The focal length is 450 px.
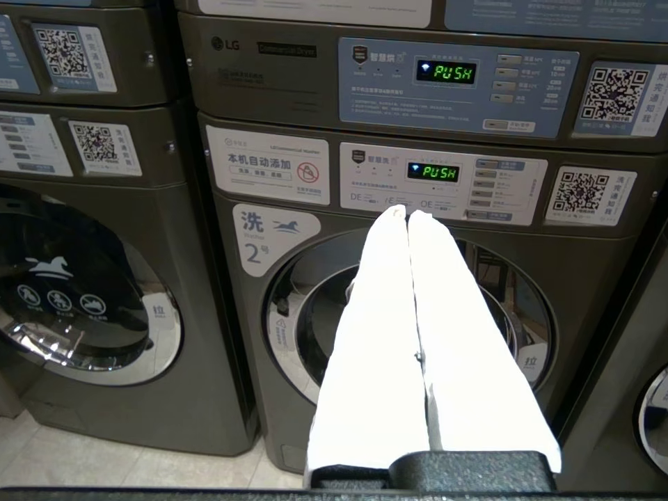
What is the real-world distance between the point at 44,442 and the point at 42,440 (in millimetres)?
10

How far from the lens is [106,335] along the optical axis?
1.046 m

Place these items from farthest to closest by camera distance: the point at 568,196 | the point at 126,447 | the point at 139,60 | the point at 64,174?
the point at 126,447, the point at 64,174, the point at 139,60, the point at 568,196

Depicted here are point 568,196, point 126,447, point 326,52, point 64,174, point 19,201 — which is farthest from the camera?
point 126,447

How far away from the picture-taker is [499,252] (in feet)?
2.237

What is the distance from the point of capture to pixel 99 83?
0.676m

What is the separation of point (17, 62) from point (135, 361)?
0.640m

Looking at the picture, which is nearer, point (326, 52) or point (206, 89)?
point (326, 52)

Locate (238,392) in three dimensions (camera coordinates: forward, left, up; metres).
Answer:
(1.137, 0.232, -0.347)

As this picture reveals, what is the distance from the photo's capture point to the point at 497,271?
2.324 ft

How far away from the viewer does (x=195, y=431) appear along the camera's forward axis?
120.0 cm

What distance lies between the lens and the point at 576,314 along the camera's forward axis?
2.402ft

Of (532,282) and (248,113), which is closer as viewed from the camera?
(248,113)

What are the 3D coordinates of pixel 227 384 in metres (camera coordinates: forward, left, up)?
(1.097, 0.248, -0.316)

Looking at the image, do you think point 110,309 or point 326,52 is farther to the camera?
point 110,309

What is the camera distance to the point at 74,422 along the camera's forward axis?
1299 millimetres

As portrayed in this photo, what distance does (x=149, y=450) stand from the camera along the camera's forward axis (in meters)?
1.294

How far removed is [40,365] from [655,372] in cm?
130.7

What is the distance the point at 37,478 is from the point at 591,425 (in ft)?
4.480

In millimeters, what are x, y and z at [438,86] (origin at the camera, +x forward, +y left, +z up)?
(554, -128, 201)

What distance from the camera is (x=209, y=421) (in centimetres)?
116.4

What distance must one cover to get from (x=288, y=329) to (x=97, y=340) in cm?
48.4

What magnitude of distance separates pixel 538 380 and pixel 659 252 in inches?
12.67
